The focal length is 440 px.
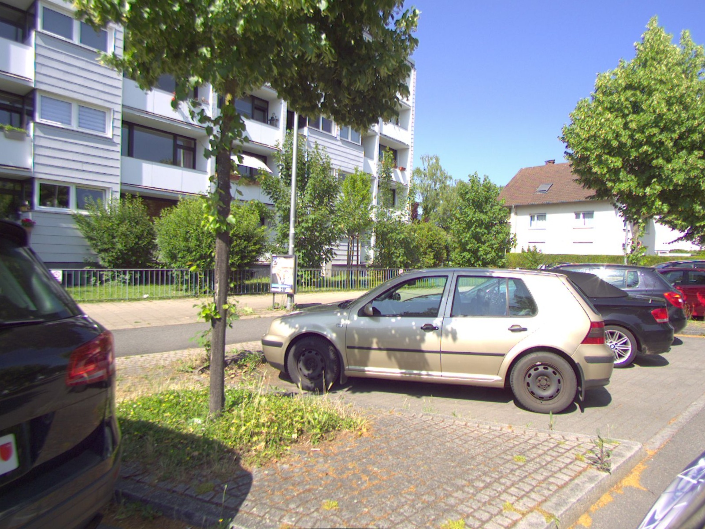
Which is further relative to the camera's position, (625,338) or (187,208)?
(187,208)

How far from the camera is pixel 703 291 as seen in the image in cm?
1196

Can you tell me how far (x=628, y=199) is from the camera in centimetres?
1085

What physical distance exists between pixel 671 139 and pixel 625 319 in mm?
6142

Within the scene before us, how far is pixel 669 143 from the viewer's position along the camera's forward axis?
32.4 feet

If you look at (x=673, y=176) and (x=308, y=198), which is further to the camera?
(x=308, y=198)

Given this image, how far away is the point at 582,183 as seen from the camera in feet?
41.0

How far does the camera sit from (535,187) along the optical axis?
46403 mm

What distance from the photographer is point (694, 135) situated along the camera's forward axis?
972 centimetres

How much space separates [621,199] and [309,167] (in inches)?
393

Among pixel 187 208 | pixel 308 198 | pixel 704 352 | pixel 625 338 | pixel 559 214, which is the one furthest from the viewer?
pixel 559 214

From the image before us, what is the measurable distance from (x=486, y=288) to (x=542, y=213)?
4320 centimetres

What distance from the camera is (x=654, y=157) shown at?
33.5 feet

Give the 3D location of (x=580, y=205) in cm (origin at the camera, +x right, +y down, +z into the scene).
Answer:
(2126, -529, 4151)

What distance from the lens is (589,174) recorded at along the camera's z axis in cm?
1246

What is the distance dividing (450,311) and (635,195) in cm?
960

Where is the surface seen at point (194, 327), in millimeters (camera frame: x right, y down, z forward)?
(-2899, 1121, 7964)

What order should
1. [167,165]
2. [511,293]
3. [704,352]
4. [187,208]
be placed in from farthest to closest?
[167,165], [187,208], [704,352], [511,293]

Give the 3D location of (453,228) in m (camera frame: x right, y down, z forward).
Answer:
(6.39, -2.20, 27.83)

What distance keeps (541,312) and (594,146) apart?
813 cm

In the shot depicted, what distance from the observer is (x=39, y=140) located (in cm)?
1319

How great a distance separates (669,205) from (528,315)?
26.2 feet

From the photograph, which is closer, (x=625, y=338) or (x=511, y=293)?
(x=511, y=293)
